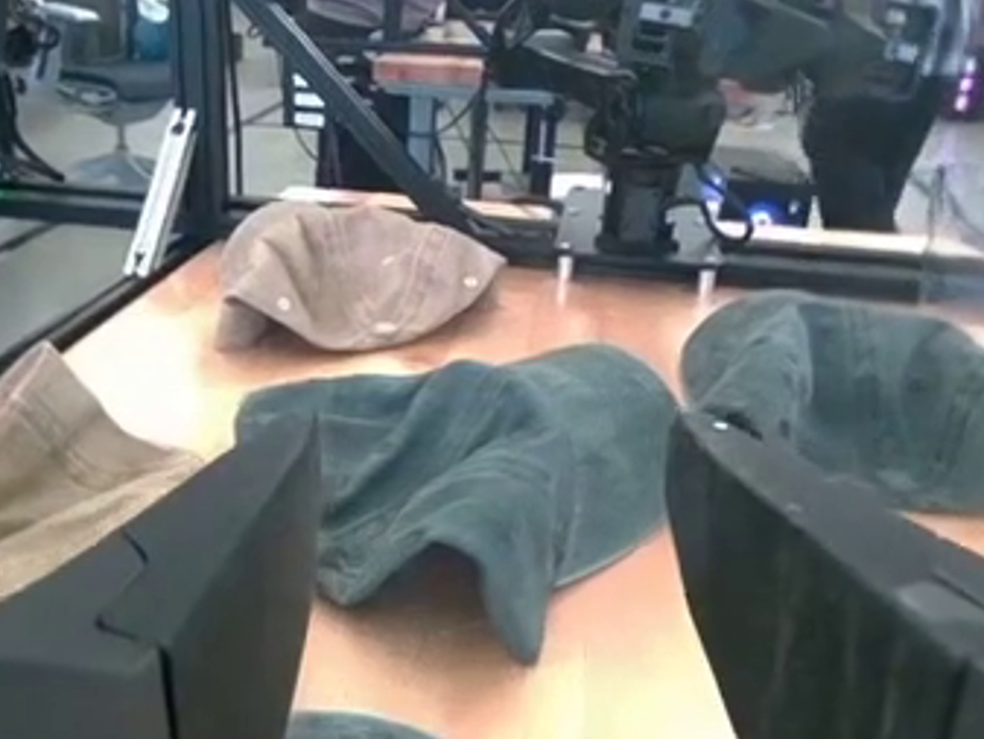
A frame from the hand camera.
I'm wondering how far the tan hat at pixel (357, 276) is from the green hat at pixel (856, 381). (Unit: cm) Straight line: 31.5 cm.
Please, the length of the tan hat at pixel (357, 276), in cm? I'd guess 17.8 cm.
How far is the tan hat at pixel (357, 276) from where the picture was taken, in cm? 64.8 cm.
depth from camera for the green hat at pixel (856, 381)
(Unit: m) That's 0.487 m.
